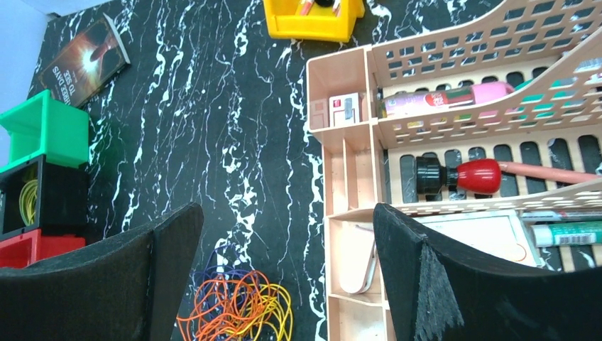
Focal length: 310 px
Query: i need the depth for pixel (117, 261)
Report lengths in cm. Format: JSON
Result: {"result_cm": 8.1}
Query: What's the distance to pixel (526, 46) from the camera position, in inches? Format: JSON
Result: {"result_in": 11.9}
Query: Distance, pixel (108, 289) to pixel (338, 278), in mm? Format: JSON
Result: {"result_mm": 270}
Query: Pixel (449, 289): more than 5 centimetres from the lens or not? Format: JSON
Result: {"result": true}
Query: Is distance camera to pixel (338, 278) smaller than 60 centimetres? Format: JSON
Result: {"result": true}
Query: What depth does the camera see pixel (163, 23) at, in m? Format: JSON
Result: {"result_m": 0.576}
